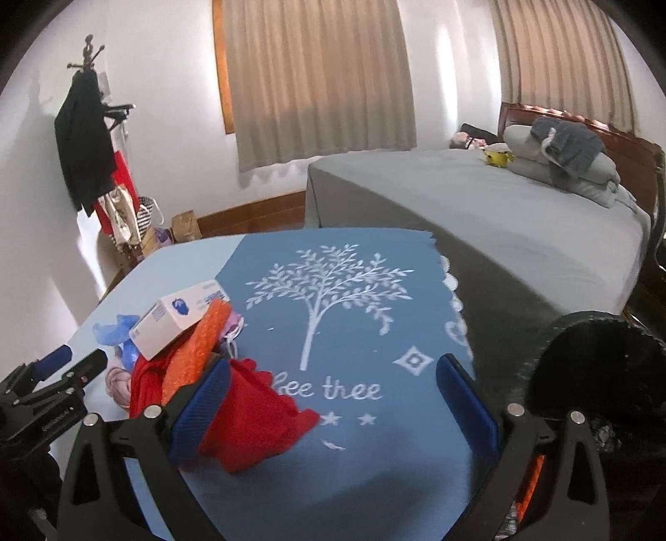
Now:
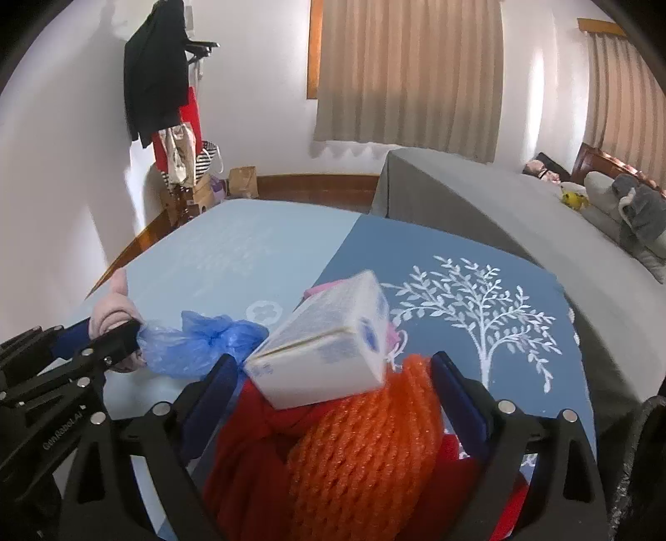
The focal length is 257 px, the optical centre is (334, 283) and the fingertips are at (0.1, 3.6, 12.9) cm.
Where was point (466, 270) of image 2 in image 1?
[322, 254]
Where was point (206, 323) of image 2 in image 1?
[128, 317]
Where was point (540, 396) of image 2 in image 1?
[375, 338]
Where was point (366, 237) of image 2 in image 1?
[246, 253]
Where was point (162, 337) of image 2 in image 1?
[105, 328]
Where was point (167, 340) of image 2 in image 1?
[108, 329]
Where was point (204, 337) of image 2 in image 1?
[128, 325]
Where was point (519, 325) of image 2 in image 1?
[364, 285]
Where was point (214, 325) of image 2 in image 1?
[133, 318]
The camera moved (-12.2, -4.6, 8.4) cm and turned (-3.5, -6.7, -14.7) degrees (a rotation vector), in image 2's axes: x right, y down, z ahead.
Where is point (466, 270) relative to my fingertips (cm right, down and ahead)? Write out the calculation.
Match in image 1: (322, 254)
Lens distortion: too large to triangulate
Depth by eye ≈ 28.3 cm
Right of the camera ≈ 16.2 cm
Down from the camera ≈ -1.6 cm
From the fingertips = (right, down, depth) - fingertips = (16.2, -1.6, 28.3) - (0.1, 3.6, 12.9) = (16.1, -5.2, 15.4) cm
Is that point where the fingertips would close? no
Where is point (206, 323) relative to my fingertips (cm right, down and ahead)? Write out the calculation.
Match in image 1: (128, 317)
Lens distortion: too large to triangulate
Depth by eye ≈ 13.0 cm
Right of the camera ≈ -7.2 cm
Down from the camera ≈ 2.2 cm
From the fingertips = (right, down, depth) - fingertips = (-7.2, 2.2, 13.0) - (0.1, 3.6, 12.9) = (-7.3, -1.4, 0.1) cm
Is that point where the fingertips would close? no
